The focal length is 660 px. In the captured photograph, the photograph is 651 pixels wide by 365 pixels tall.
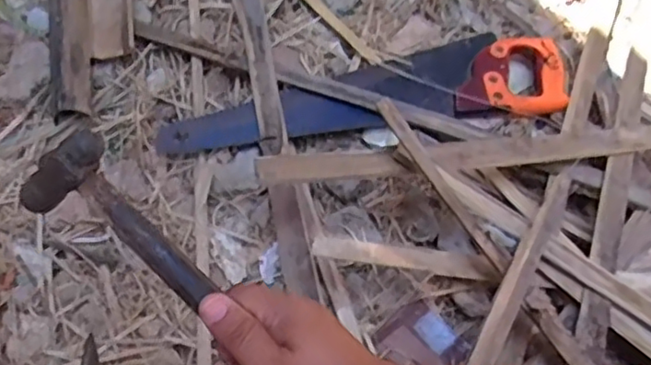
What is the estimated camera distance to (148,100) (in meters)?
0.81

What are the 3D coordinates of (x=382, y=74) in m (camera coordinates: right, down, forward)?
(0.070, -0.134, 0.811)

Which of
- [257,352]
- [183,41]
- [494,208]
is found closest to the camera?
[257,352]

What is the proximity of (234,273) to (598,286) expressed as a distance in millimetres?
374

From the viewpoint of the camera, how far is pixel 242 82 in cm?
82.8

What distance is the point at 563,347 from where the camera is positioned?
0.60 m

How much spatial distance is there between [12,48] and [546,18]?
2.318ft

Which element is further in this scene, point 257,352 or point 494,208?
point 494,208

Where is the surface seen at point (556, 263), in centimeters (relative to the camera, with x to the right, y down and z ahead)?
(23.1, 8.1, 65.8)

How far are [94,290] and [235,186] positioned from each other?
7.50 inches

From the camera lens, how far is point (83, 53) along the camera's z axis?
80.8 cm

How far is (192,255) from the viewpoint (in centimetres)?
73.3

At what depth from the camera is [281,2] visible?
901 millimetres

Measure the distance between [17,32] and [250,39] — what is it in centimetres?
31.5

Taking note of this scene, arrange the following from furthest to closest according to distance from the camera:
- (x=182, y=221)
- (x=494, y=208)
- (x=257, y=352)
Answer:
(x=182, y=221), (x=494, y=208), (x=257, y=352)

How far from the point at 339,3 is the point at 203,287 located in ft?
1.97

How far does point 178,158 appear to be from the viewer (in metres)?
0.77

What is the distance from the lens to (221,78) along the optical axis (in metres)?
0.83

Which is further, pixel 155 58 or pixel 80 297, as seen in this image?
pixel 155 58

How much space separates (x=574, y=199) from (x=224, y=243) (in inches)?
16.16

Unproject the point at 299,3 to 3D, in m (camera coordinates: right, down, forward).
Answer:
(-0.035, -0.245, 0.897)

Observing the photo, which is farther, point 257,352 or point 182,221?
point 182,221

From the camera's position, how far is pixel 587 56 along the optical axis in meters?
0.83
